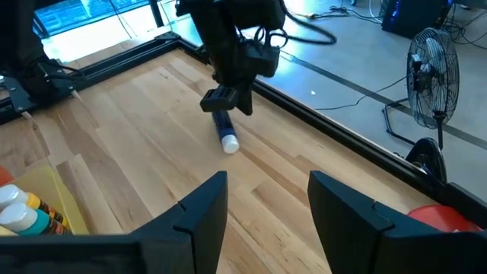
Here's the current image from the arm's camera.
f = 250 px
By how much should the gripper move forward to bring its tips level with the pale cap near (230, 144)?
Approx. 12.0 in

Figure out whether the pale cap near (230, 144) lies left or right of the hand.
Left

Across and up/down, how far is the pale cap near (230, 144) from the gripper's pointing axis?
1.7 in to the left / 4.3 in down

